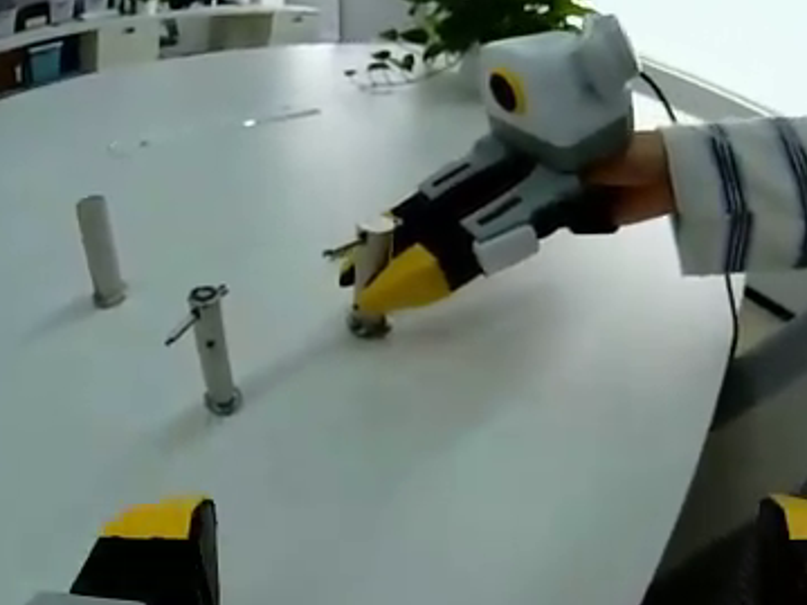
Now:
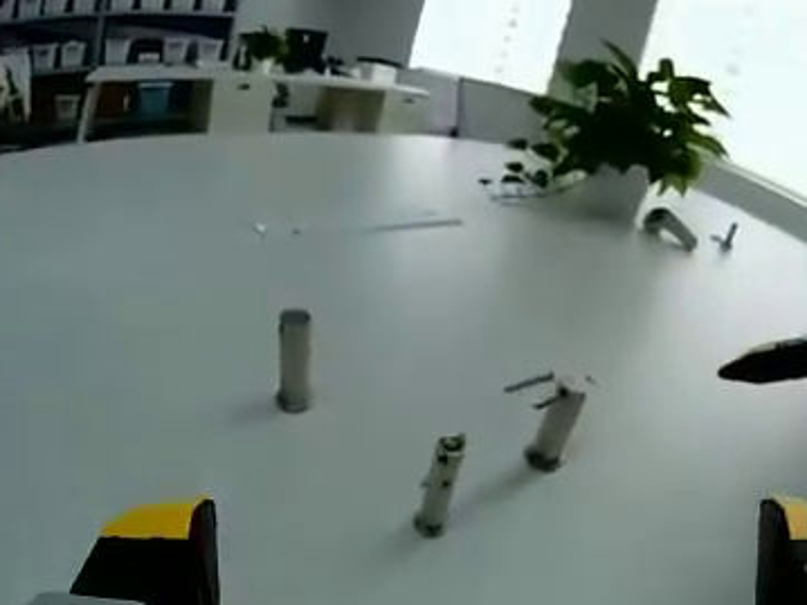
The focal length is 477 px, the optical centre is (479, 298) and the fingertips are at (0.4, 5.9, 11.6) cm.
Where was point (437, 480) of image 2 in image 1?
[201, 340]
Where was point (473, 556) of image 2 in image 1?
[273, 430]
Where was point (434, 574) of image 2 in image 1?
[232, 454]
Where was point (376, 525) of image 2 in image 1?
[167, 409]
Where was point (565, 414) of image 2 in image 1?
[369, 262]
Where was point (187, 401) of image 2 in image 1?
[17, 317]
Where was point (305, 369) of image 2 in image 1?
[113, 259]
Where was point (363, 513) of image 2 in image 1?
[157, 400]
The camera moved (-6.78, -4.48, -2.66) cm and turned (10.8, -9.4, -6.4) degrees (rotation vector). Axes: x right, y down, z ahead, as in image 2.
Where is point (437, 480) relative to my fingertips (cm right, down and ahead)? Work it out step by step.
Same point in image 1: (201, 340)
Lens distortion: too large to triangulate
Depth by eye ~ 20.7 cm
Right of the camera ~ -1.9 cm
Down from the camera ~ 8.3 cm
From the fingertips = (right, down, depth) - fingertips = (-1.9, 8.3, 20.7) - (0.4, 5.9, 11.6) = (-2.3, 2.4, 9.1) cm
Is that point where the fingertips would close? no
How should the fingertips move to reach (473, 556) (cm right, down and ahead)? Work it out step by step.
Same point in image 1: (273, 430)
Lens distortion: too large to triangulate
Depth by eye ~ 22.1 cm
Right of the camera ~ -0.3 cm
Down from the camera ~ 13.4 cm
From the fingertips = (right, down, depth) - fingertips = (-0.3, 13.4, 22.1) - (0.4, 5.9, 11.6) = (-0.7, 7.5, 10.5) cm
Is that point where the fingertips would close? no
